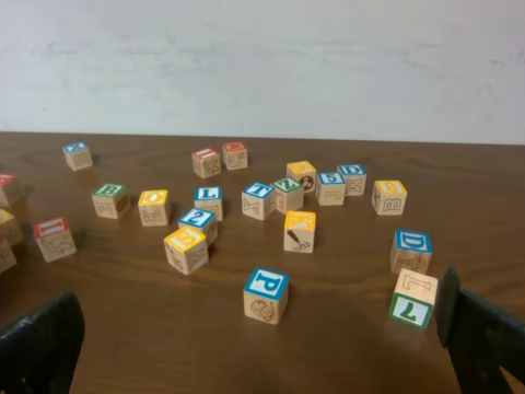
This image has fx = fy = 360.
Prompt: If this photo is mirrored horizontally, which side of the plain cube at 410,251 will the block at 265,294 be on, right or left?
A: left B: right
Response: B: right

Prompt: To give the plain cube at 410,251 more sideways clearance from the baseball-face cube at 185,242, which way should the plain cube at 410,251 be slid in the image, right or left?
A: left B: right
Response: B: right

Prompt: From the camera's view, is the claim 'the baseball-face cube at 185,242 is not right of the block at 265,294' mistaken?
A: yes B: no
Response: B: no

